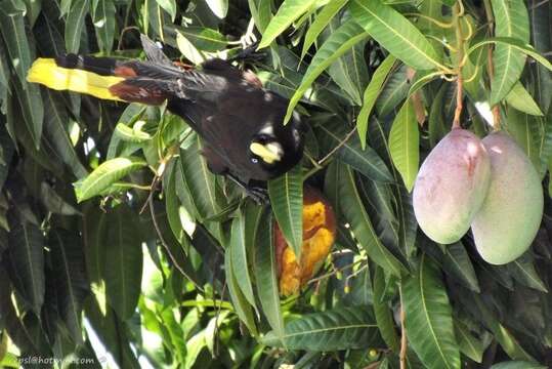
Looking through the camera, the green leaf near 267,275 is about 2.2 m away.
